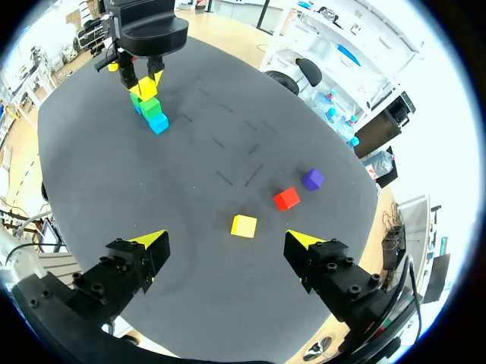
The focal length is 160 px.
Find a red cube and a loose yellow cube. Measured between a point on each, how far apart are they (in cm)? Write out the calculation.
Red cube: at (286, 199), depth ≈ 25.8 cm
Loose yellow cube: at (243, 227), depth ≈ 23.1 cm
Difference across the image ≈ 8.3 cm
Depth difference = 25.8 - 23.1 = 2.7 cm
Straight-line distance = √(difference across the image² + depth difference²) = √(8.3² + 2.7²) = 8.7 cm
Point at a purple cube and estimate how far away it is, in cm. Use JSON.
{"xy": [311, 178], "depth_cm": 28.3}
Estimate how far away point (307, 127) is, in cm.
37.2
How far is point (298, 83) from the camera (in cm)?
109.7
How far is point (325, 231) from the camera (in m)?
0.29
